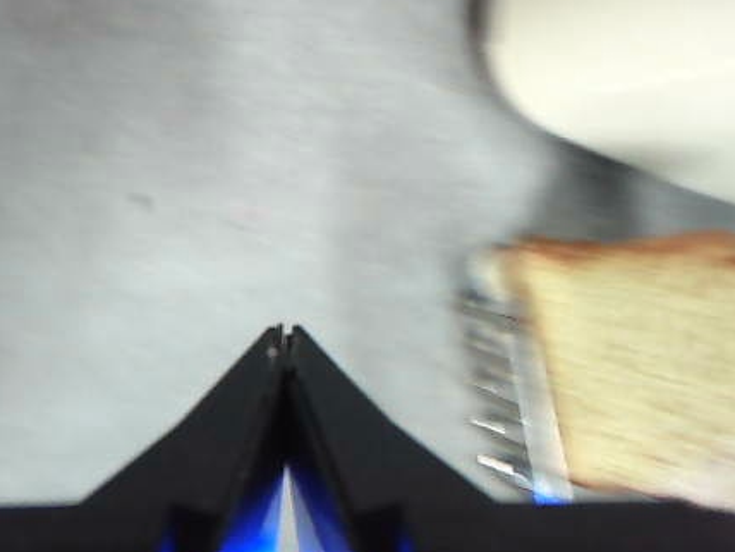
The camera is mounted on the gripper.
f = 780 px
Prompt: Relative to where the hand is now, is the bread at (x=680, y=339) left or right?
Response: Looks like right.

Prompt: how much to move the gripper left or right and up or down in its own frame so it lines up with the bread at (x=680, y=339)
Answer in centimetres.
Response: Go 15.2 centimetres right and 8.5 centimetres down.

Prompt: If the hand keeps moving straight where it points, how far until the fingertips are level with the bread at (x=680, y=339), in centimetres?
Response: 14.7 centimetres from the fingertips.

